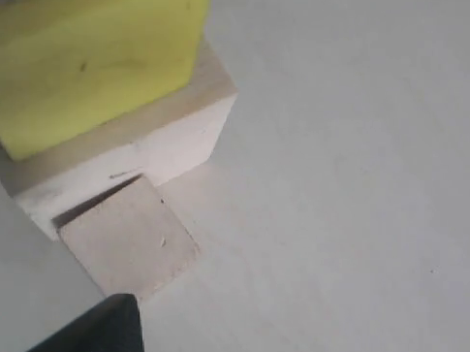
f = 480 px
Prompt: What move in the plane normal to the approach direction makes the tool tip face the yellow cube at (91, 48) head-on, in cm? Return JSON. Use signs: + is right and down.
Response: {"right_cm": -5.1, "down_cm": -6.6}

Prompt: Determine if the end effector, advanced 3.8 cm along its pointing direction, would still be short of the yellow cube at (91, 48). Return JSON.
Response: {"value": false}

